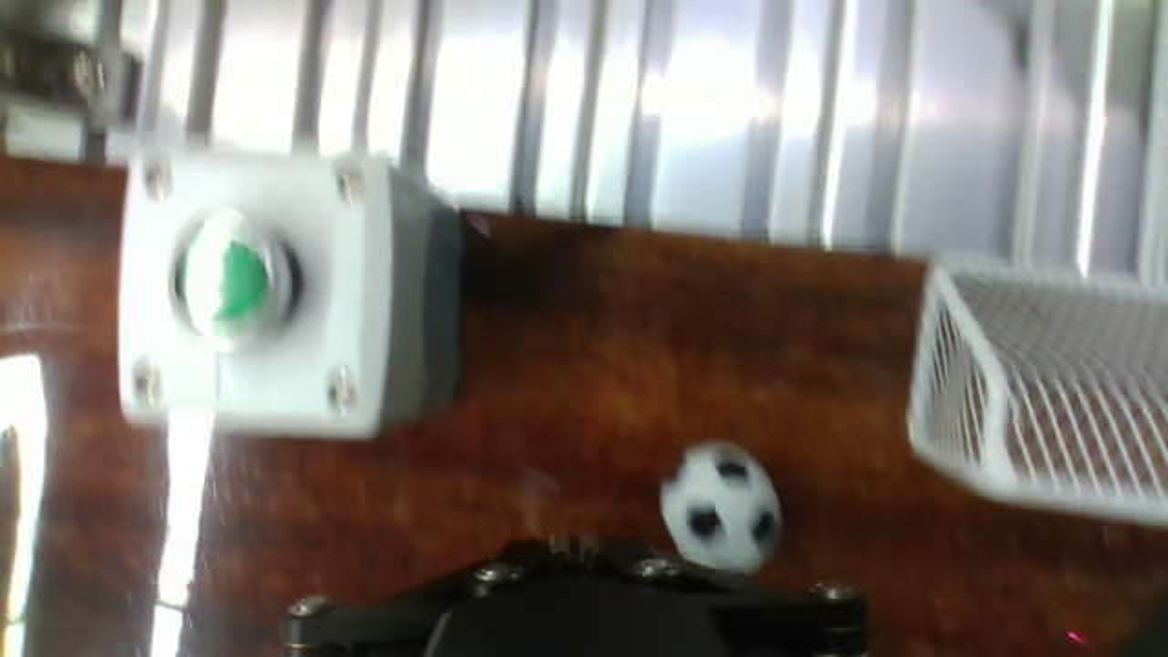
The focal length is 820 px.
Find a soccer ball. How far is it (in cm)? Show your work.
Location: (719, 500)
Edges: (663, 508), (778, 508)
Apparent size = 778 - 663 = 115 px
True size ≈ 3.6 cm
Distance from the camera = focal length · true size / apparent size = 820 · 3.6 / 115 = 25.7 cm
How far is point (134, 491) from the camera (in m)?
0.295
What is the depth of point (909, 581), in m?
0.266
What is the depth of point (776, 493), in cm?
26.7
